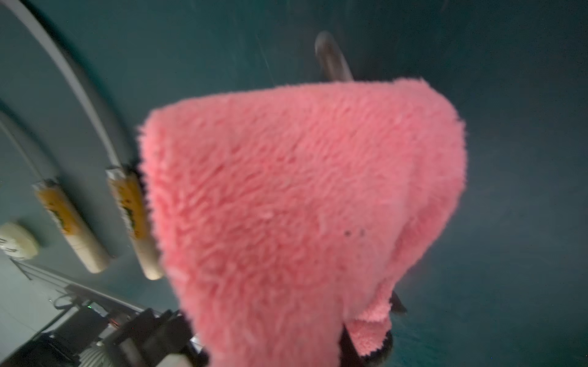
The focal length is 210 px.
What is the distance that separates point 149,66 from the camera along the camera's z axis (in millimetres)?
152

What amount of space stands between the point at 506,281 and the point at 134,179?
0.31 m

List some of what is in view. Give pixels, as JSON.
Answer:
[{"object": "rag", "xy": [302, 206]}]

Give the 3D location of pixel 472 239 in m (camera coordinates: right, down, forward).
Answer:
(0.110, 0.036, 0.132)

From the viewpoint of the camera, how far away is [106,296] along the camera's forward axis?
1.344 ft

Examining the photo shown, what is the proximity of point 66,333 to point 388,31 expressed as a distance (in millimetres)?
626

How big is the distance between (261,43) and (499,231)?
176 mm

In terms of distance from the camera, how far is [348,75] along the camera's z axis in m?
0.11

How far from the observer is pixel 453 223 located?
5.15 inches

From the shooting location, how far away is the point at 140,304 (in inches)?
15.00

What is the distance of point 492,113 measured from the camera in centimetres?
10.2

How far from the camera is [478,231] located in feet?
0.42

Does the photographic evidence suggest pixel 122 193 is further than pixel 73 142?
No

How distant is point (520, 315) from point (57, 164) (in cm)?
47.9

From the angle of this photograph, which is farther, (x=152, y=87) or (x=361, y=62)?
(x=152, y=87)

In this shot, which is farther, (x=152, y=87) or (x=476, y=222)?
(x=152, y=87)

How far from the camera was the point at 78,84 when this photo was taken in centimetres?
17.1

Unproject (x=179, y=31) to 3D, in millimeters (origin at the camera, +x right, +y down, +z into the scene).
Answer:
(-77, -89, 133)
